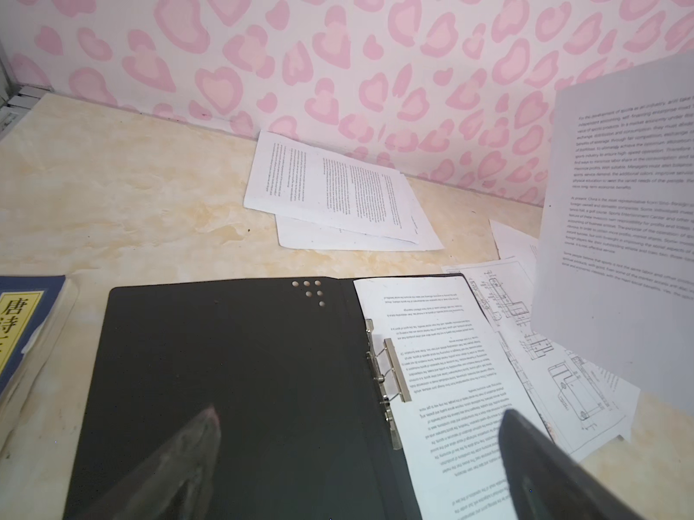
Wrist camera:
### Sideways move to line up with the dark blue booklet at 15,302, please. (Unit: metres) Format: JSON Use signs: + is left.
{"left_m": 0.288}

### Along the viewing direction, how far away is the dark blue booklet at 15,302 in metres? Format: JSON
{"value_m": 0.249}

